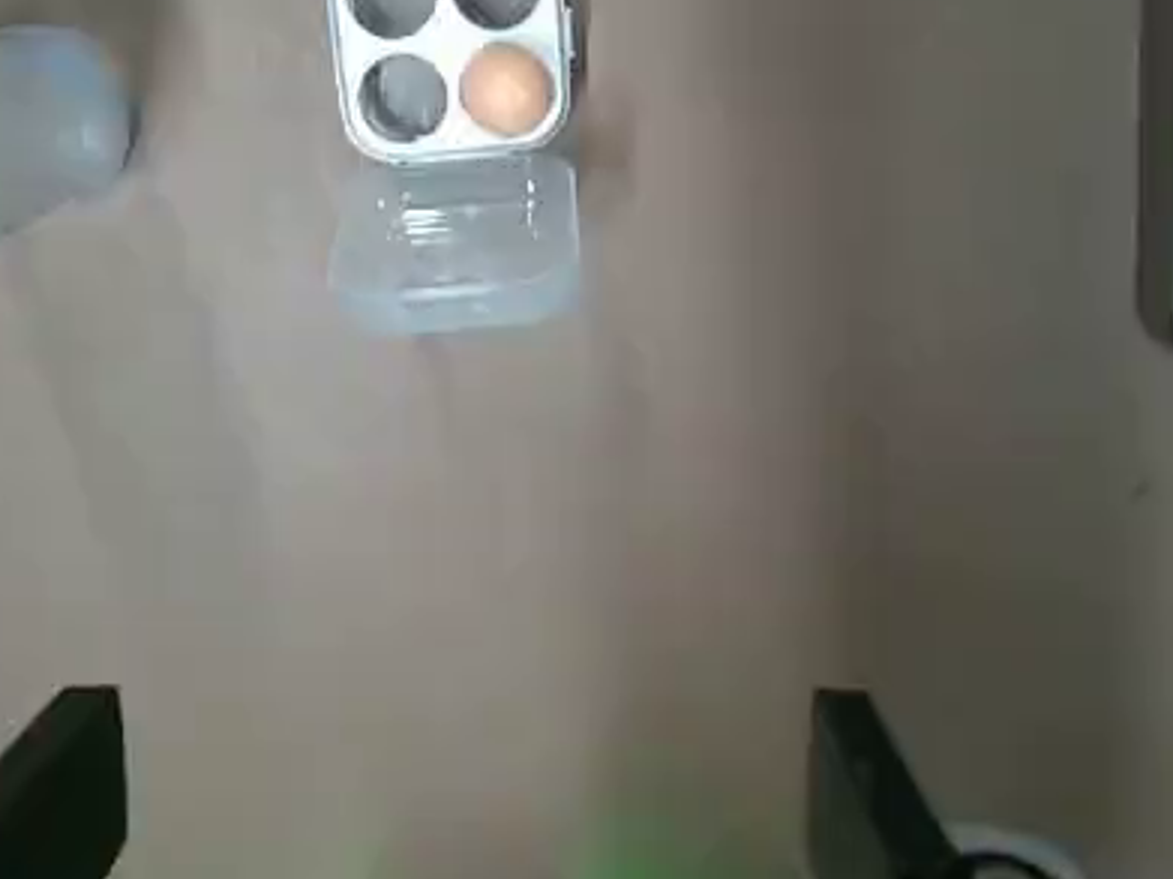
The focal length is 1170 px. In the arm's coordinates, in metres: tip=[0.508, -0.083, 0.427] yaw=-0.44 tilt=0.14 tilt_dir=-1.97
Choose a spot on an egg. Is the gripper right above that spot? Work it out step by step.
Egg: at (508, 94)
Going straight down, the gripper lands at: (524, 232)
Offset right in the picture ≈ -0.008 m
Offset up in the picture ≈ 0.055 m
Picture right, in the arm's axes = (cos(yaw), sin(yaw)) = (cos(-0.44), sin(-0.44)) = (0.905, -0.426)
Picture up, in the arm's axes = (-sin(yaw), cos(yaw)) = (0.426, 0.905)
Move = offset right * picture right + offset up * picture up = -0.008 * (0.905, -0.426) + 0.055 * (0.426, 0.905) = (0.016, 0.053) m
Goal = tip + move = (0.508, -0.083) + (0.016, 0.053) = (0.524, -0.030) m
Distance to move = sqrt(0.016^2 + 0.053^2) = 0.055 m
Lined up (within 0.02 m)? 0.055 >= 0.02, so no
